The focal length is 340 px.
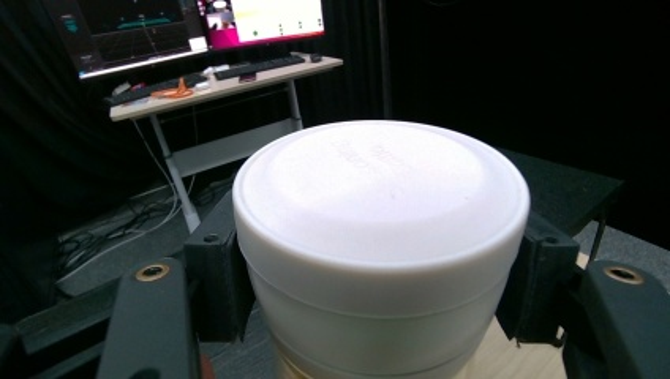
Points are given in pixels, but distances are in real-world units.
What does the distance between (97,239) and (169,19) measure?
1.158 metres

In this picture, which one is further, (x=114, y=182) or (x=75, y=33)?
(x=114, y=182)

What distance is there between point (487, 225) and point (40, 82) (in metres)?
2.063

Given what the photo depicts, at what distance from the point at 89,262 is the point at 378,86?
80.37 inches

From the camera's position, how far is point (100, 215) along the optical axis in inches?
73.10

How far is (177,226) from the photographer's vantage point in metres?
1.790

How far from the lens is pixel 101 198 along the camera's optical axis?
182.6 centimetres

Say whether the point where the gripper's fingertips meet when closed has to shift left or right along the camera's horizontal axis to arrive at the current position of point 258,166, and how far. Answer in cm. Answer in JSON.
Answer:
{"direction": "left", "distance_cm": 2.8}

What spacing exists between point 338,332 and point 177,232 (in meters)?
1.872

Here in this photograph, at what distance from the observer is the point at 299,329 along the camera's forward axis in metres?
0.069

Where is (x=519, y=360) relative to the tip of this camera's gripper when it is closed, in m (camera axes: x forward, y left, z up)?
(0.264, -0.194, -0.182)

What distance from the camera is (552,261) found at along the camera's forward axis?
7.2cm

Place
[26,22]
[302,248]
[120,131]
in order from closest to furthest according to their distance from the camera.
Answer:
[302,248], [26,22], [120,131]

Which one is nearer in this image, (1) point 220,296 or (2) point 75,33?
(1) point 220,296

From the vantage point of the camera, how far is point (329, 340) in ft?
0.217

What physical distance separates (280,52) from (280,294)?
191.1 centimetres

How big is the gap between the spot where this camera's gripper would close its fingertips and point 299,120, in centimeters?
189.7

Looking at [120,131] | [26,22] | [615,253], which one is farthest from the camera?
[120,131]

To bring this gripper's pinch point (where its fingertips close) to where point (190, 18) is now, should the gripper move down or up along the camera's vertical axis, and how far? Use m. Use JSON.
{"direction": "up", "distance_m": 0.755}

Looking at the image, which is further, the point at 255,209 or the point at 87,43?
the point at 87,43

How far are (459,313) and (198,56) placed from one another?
5.756 ft

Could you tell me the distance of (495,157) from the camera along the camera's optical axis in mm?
80

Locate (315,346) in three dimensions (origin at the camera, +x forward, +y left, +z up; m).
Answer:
(0.069, 0.004, -0.032)

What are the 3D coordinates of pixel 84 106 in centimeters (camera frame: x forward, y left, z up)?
(164.7, 121.4, 40.5)

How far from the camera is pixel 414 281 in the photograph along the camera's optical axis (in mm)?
56

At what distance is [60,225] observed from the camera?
1.776 metres

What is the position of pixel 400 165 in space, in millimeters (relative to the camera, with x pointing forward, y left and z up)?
(79, -15, 6)
